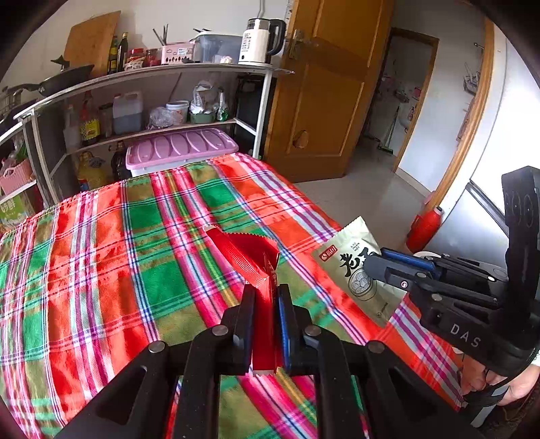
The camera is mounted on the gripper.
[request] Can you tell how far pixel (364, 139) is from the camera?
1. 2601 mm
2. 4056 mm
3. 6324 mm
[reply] 1
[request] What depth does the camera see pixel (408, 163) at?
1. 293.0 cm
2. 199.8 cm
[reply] 2
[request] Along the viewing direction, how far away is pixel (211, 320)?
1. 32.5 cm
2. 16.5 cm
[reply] 2
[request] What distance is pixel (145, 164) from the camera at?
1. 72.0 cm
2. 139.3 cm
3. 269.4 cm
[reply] 1
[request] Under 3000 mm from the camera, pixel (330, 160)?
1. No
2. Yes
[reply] 2
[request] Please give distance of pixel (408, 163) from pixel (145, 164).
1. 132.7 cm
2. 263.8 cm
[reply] 2
